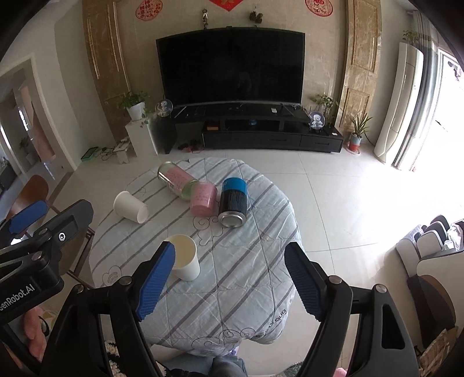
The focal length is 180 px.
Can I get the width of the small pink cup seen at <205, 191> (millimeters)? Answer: 58
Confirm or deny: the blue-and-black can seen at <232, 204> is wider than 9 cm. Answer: No.
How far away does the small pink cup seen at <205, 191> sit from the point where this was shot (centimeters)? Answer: 43.1
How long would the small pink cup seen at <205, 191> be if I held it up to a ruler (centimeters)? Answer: 8.7
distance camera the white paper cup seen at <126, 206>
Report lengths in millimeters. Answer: 413
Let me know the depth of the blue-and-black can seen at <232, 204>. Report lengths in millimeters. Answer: 395
